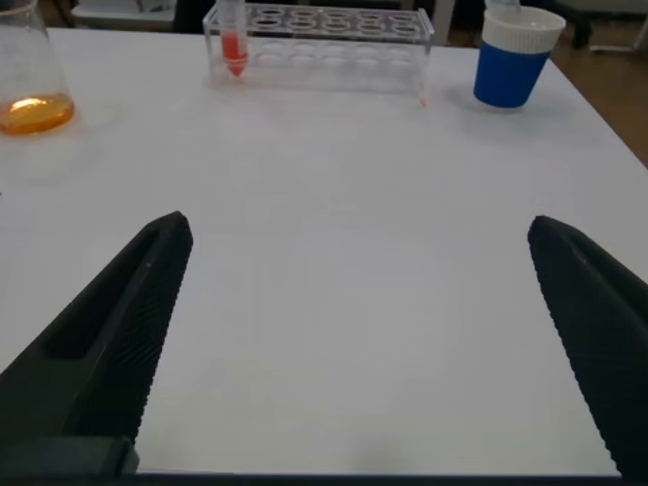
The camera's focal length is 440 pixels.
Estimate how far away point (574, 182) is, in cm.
38.9
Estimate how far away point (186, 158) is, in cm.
39.6
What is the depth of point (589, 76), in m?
2.380
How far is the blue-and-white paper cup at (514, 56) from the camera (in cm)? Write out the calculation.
Physical size ≈ 6.3 cm
Opposite edges: (481, 52), (545, 61)
Size in pixels = √((545 − 481)² + (61 − 52)²) = 65 px
Distance = focal length × physical size / size in pixels = 440 × 6.3 / 65 = 42.6 cm
